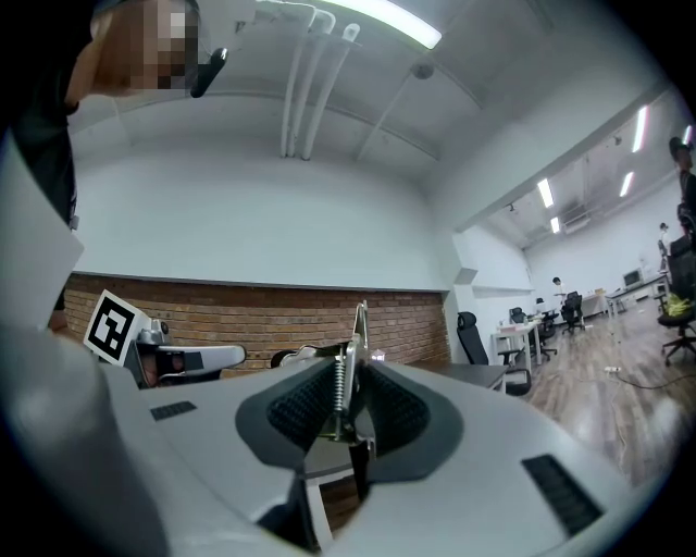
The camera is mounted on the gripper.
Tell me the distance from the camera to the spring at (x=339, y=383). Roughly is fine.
10 centimeters.
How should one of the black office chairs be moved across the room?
Hold it by the backrest and roll it slowly on its wheels, keeping clear of any cable on the floor.
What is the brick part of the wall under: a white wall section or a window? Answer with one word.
Wall
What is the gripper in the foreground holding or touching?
Its dark textured fingertips are on either side of a metal object with a coiled spring, which it seems to be gripping.
